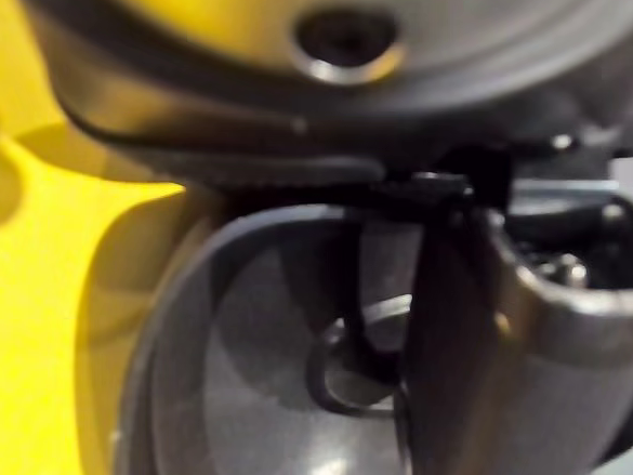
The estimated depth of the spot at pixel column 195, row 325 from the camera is 80 mm.
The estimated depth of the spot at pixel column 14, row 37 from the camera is 121 mm.
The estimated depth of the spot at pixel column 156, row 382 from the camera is 73 mm.
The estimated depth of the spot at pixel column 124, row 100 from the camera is 51 mm.
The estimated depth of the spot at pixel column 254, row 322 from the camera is 90 mm.
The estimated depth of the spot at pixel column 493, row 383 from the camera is 47 mm.
